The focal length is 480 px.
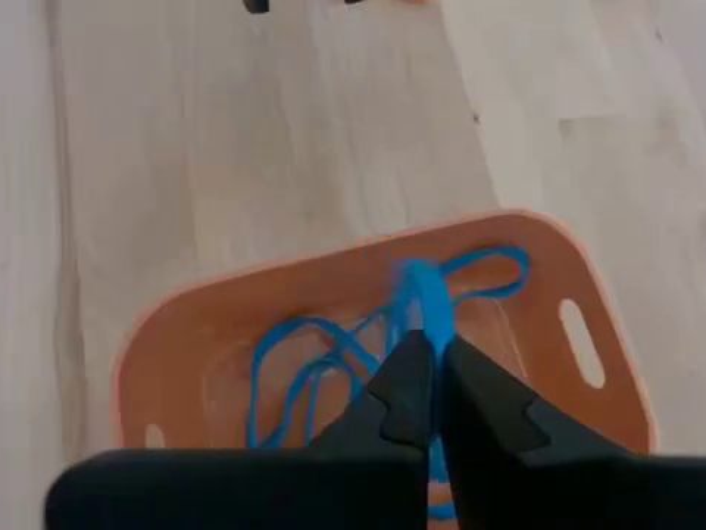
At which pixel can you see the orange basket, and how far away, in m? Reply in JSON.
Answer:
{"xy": [590, 318], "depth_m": 0.161}

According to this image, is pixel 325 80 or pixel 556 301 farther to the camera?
pixel 325 80

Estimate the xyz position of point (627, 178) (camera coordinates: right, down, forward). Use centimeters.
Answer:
(14.5, -4.5, 23.9)

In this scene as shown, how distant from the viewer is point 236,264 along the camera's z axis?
20.8 cm

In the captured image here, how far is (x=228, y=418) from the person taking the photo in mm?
188

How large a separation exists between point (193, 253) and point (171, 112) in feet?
0.23

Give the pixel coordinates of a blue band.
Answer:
(418, 295)

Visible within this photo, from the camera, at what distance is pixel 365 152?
0.751 ft

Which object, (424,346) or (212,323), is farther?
(212,323)

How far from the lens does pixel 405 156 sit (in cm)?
23.0

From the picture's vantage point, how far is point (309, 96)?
0.23 m

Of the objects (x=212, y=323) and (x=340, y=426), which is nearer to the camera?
(x=340, y=426)

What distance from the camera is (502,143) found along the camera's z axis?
0.780ft

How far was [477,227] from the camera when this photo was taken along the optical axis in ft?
0.55

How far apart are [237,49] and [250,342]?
143 millimetres

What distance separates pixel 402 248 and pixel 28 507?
16.1cm

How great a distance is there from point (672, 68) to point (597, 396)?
0.21 metres

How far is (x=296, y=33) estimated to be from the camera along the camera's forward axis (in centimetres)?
24.4

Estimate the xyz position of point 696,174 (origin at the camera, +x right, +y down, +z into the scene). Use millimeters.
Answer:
(188, -50, 244)
